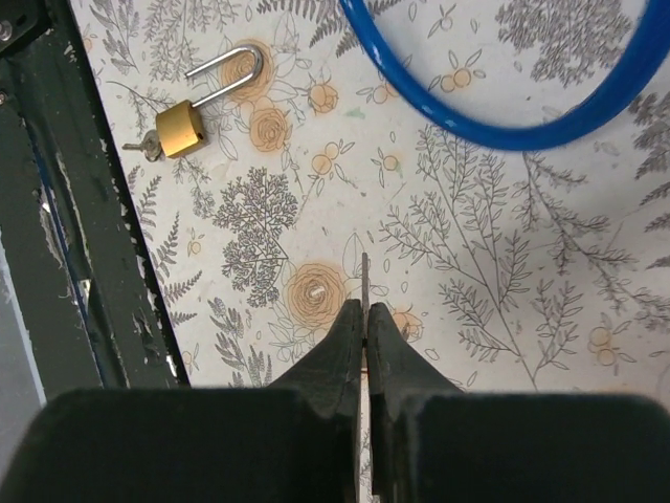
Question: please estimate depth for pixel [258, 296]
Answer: 28.6cm

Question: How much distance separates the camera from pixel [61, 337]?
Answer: 34.4cm

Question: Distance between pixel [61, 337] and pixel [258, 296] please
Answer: 16.7cm

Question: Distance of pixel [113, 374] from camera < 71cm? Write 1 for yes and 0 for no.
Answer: 1

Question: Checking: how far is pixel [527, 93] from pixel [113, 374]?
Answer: 32.3cm

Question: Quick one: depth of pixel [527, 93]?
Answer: 22.5cm

